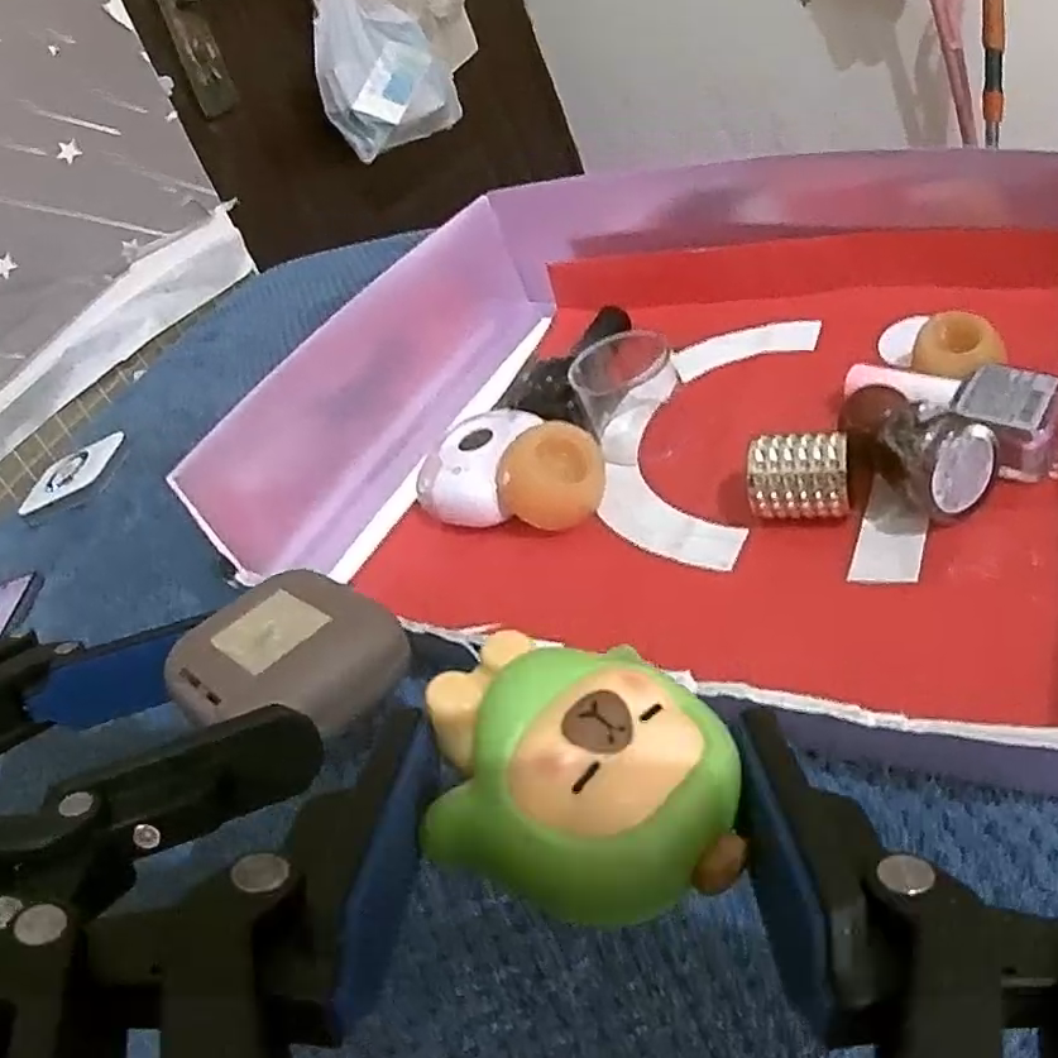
Q1. To pick up the green toy at [601, 796], how wide is it across?
A1. 37 mm

Q2. Can you see whether the lilac box or the green toy at [601, 796] is farther from the camera?
A2. the lilac box

